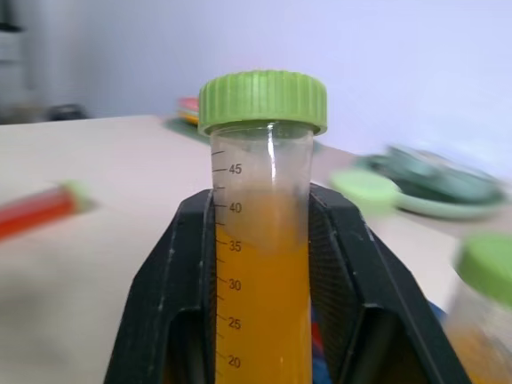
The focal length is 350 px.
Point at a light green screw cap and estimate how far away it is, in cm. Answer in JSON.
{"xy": [258, 94], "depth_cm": 7.8}
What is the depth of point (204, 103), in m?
0.088
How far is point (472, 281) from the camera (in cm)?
12.1
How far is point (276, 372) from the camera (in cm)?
8.8
